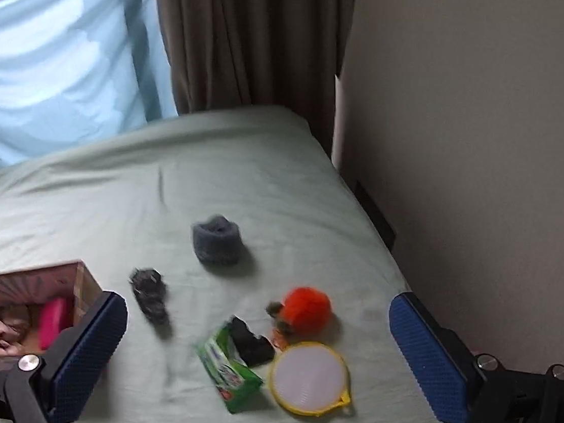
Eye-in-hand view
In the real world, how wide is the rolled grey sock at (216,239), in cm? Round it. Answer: I'd estimate 9 centimetres.
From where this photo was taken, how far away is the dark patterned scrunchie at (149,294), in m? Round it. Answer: It's 0.47 metres away.
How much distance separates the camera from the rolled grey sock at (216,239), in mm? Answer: Its depth is about 505 millimetres.
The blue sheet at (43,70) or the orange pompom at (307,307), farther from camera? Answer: The blue sheet is further.
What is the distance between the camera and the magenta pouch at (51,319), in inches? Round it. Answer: Roughly 16 inches from the viewpoint.
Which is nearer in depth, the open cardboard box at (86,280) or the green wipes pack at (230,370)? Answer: The green wipes pack is in front.
